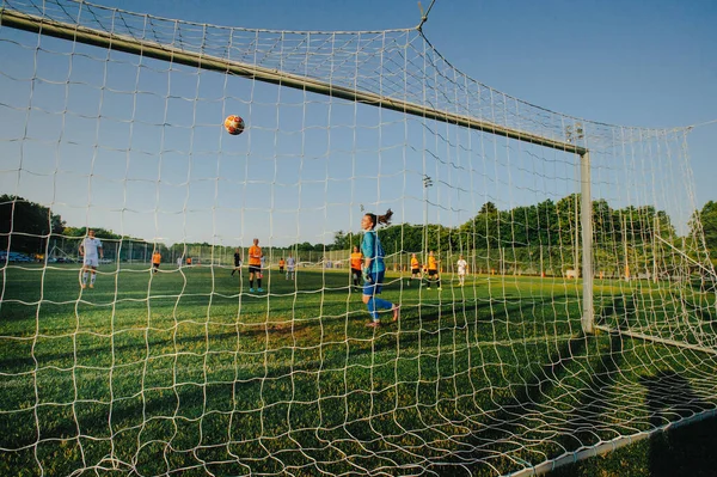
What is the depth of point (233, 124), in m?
5.11
